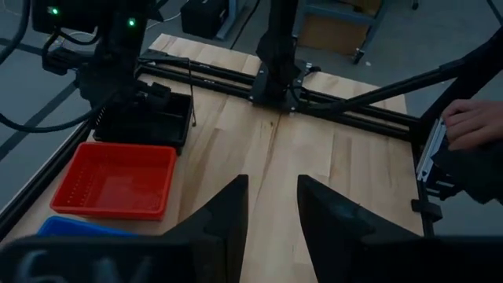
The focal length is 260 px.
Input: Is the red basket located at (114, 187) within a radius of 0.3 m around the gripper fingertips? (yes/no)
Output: No.
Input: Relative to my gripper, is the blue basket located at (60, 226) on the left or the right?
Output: Left.
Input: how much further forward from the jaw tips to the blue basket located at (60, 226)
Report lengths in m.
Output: Around 0.182 m.
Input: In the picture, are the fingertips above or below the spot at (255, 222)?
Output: Above.
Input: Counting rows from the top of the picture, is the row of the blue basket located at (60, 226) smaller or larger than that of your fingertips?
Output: Larger.
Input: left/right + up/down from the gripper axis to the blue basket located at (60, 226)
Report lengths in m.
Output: Left by 0.270 m; down by 0.164 m.
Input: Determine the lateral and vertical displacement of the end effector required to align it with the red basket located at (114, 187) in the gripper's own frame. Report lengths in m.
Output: Left by 0.253 m; down by 0.165 m.
